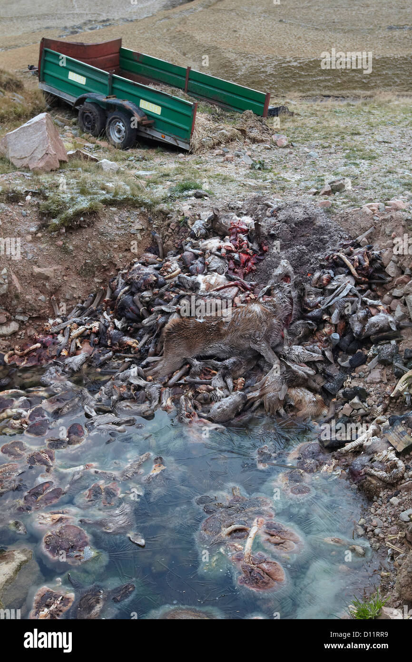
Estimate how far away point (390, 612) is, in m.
3.68
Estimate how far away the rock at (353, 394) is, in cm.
604.7
